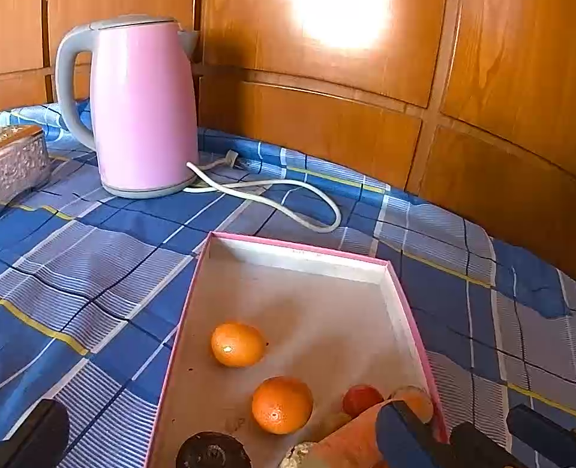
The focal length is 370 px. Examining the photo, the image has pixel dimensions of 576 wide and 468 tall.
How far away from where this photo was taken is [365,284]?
373mm

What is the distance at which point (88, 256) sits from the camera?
33.7 cm

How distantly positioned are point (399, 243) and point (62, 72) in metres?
0.497

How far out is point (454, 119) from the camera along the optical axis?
505 millimetres

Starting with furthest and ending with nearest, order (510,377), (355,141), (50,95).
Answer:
1. (50,95)
2. (355,141)
3. (510,377)

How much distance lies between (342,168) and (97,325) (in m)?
0.435

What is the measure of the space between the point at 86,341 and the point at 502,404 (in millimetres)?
368

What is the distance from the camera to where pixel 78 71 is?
2.043 feet

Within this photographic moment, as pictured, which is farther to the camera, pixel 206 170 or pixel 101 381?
pixel 206 170

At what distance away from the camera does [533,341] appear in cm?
35.8

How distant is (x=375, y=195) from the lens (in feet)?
1.882

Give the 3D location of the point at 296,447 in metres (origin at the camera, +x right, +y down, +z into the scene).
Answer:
(0.009, 0.118, 0.182)

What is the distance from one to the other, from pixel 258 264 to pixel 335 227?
0.133m

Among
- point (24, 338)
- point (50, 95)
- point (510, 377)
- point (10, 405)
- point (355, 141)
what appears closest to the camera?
point (10, 405)

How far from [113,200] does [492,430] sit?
19.69 inches

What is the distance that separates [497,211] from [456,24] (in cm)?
29.4

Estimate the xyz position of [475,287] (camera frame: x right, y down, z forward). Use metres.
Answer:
(0.240, 0.057, 0.422)

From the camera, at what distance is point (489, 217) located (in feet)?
1.783

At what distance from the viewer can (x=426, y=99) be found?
1.641 ft

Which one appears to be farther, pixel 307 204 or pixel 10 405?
pixel 307 204

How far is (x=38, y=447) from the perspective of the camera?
0.215 ft

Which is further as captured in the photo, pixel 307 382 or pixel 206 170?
pixel 206 170

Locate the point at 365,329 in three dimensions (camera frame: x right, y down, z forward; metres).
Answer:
(0.070, 0.082, 0.316)
